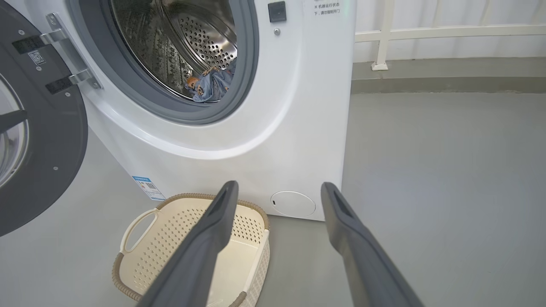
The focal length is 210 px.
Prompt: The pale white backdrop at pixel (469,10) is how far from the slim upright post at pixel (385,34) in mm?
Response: Approximately 331 millimeters.

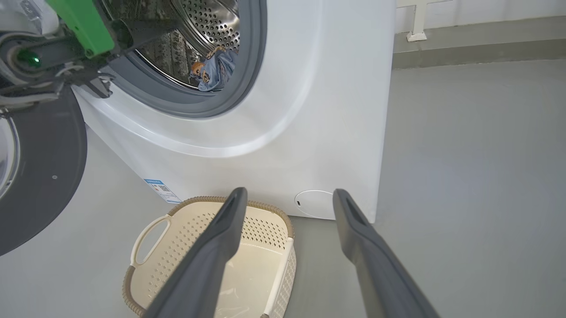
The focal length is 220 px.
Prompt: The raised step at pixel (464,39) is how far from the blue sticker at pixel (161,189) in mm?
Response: Approximately 1167 millimeters.

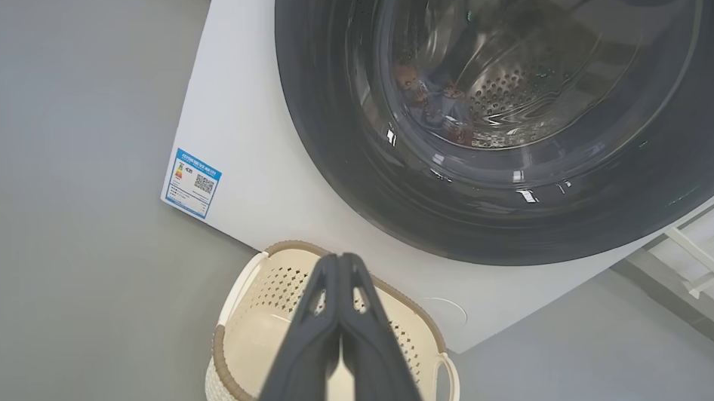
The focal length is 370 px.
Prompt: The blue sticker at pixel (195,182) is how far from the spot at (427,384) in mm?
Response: Approximately 419 millimeters.

